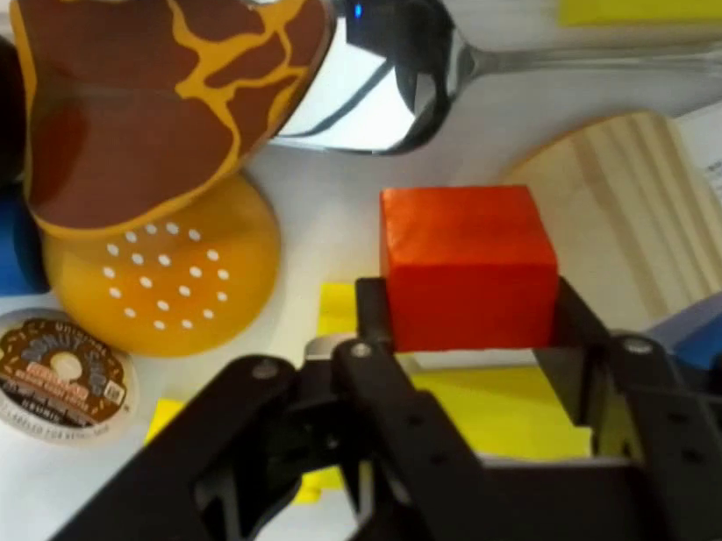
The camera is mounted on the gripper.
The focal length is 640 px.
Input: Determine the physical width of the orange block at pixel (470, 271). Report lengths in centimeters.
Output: Approximately 4 centimeters.
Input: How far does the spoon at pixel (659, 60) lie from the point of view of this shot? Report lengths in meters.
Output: Approximately 0.19 meters.
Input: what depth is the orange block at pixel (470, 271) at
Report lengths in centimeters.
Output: Approximately 15 centimeters.
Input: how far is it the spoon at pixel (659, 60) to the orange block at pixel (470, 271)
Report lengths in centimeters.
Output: Approximately 9 centimeters.
